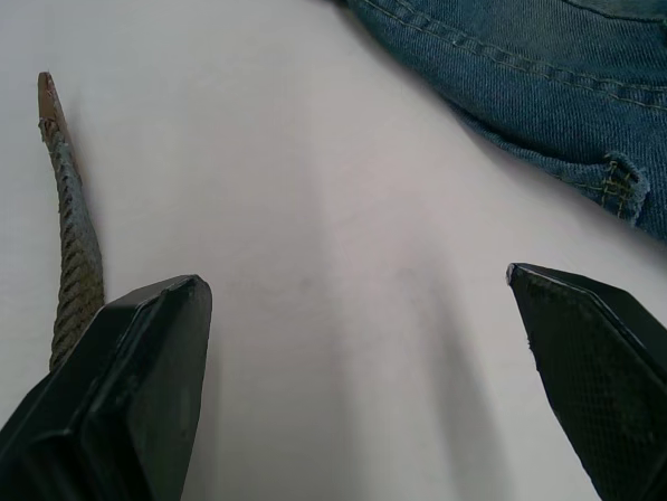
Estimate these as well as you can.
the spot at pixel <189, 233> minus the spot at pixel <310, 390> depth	1.0 inches.
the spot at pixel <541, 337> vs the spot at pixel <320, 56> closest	The spot at pixel <541, 337>.
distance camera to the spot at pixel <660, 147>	6.7 inches.
